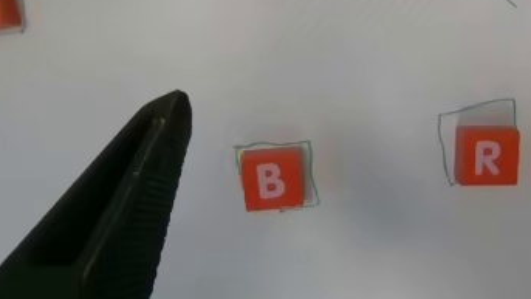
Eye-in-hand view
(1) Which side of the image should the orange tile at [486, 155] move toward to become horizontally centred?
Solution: left
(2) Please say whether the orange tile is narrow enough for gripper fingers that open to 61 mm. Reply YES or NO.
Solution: YES
